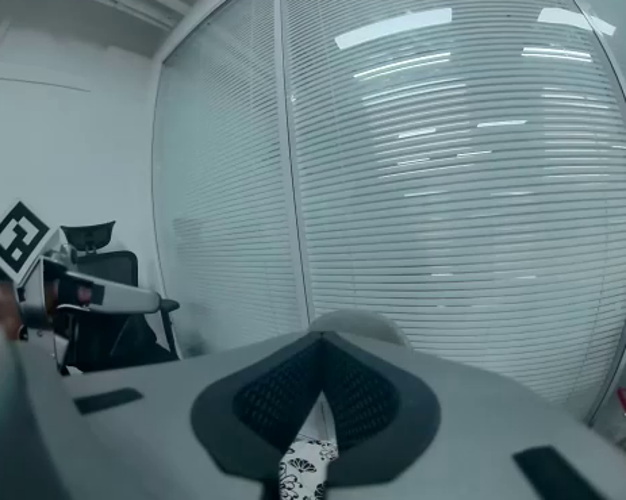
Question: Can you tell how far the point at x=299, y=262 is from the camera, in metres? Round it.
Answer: ~0.68 metres

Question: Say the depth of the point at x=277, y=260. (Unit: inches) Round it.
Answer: ~29 inches

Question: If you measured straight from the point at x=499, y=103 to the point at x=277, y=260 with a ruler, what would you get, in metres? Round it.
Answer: ~0.84 metres

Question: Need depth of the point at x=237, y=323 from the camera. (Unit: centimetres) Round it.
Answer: ~89 centimetres

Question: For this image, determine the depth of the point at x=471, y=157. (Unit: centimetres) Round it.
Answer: ~40 centimetres

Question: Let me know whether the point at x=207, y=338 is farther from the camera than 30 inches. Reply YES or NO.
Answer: YES

